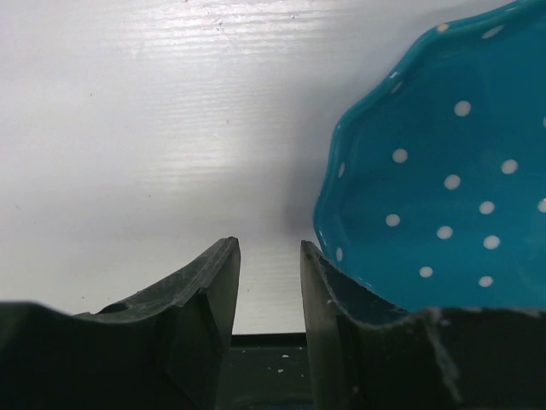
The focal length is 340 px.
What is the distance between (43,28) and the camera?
0.549ft

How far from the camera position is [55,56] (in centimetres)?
17.2

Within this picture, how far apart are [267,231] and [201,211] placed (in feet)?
0.136

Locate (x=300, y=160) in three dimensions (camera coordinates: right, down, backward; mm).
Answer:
(16, -28, -185)

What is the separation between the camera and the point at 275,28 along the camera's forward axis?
0.162 metres

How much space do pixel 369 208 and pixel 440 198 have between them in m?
0.037

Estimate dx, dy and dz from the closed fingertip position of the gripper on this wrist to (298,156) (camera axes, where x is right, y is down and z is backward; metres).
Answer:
(0.019, -0.046, -0.035)

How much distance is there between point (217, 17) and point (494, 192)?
0.167 metres

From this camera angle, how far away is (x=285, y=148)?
184 mm

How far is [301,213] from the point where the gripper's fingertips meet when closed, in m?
0.053

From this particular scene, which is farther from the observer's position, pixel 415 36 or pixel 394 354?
pixel 415 36

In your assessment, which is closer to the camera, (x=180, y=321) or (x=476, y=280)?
(x=180, y=321)

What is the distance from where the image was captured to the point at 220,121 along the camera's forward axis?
0.594 ft

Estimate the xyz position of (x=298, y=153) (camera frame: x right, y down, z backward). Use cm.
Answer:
(1.4, -3.2, -18.4)

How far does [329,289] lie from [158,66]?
0.146m

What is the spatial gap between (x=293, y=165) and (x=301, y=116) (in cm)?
2.7

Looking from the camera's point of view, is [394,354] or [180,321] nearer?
[394,354]

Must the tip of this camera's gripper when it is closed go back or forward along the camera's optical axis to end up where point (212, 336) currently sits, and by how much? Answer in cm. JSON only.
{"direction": "back", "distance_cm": 4.4}

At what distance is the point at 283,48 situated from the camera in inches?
6.53

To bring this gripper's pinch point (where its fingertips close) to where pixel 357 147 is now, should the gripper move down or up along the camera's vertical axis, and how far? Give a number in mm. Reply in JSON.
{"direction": "up", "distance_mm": 49}

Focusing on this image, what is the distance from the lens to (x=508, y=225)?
177 millimetres

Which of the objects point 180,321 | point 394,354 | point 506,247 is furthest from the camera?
point 506,247

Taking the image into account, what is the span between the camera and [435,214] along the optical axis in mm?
179

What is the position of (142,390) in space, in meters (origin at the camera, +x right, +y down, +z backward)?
(-0.023, 0.033, -0.060)

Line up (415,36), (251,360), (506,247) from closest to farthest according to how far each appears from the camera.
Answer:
1. (415,36)
2. (506,247)
3. (251,360)

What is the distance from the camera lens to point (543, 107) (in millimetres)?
155

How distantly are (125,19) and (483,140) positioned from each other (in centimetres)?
18.7
